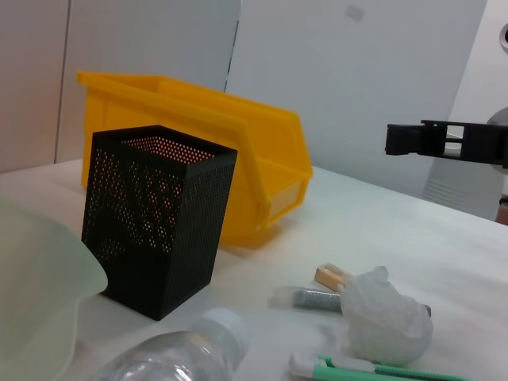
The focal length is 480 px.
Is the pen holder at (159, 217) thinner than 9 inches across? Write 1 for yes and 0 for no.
1

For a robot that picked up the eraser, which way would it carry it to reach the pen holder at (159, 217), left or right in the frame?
Left

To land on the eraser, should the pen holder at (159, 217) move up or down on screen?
Down

